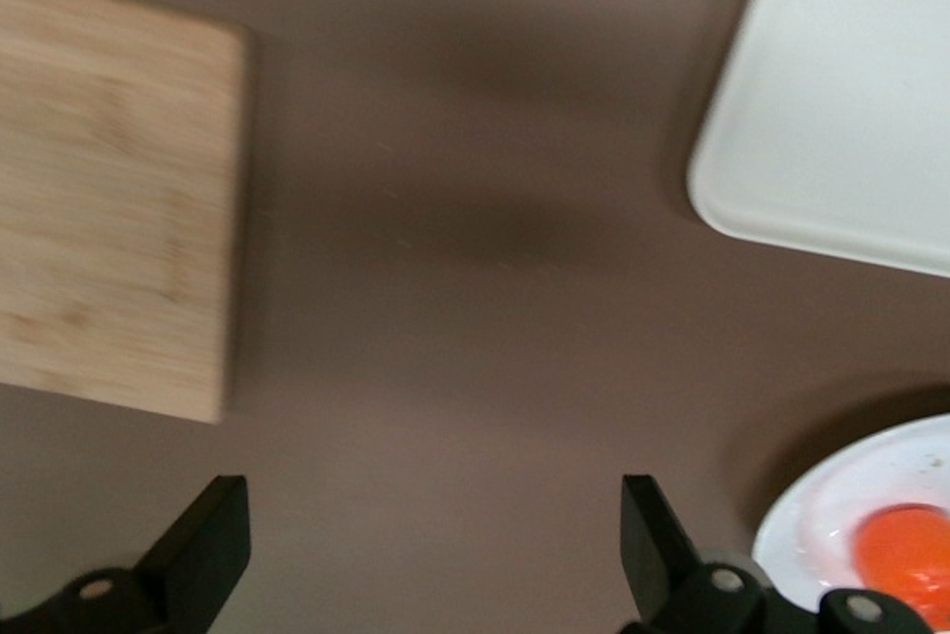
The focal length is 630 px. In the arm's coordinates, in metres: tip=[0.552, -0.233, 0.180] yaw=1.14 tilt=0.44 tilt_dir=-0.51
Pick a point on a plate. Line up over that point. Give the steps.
Plate: at (928, 458)
Spot straight below the gripper: (467, 188)
Offset right in the image: about 0.285 m
Offset up in the image: about -0.180 m
Image right, in the arm's axes = (cos(yaw), sin(yaw)) = (cos(1.14), sin(1.14)) = (0.418, 0.909)
Image up, in the arm's axes = (-sin(yaw), cos(yaw)) = (-0.909, 0.418)
Move = offset right * image right + offset up * image up = 0.285 * (0.418, 0.909) + (-0.180) * (-0.909, 0.418) = (0.283, 0.184) m
Goal = tip + move = (0.552, -0.233) + (0.283, 0.184) = (0.835, -0.049) m
Length of the move = sqrt(0.283^2 + 0.184^2) = 0.338 m
Lined up already (within 0.02 m)? 0.338 >= 0.02, so no
